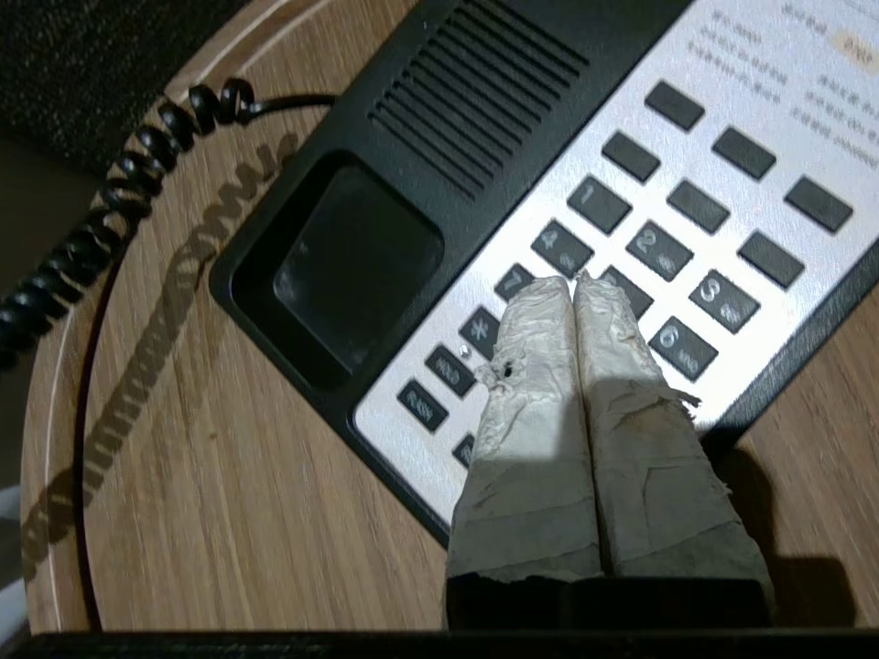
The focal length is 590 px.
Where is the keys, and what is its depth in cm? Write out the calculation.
Location: (664, 248)
Edges: (636, 234), (682, 268)
Size in pixels = √((682 − 636)² + (268 − 234)²) = 57 px
True size ≈ 1.5 cm
Distance = focal length × true size / size in pixels = 590 × 1.5 / 57 = 15.5 cm
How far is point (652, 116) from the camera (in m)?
0.158
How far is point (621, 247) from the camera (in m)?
0.156
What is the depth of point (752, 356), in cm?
14.3
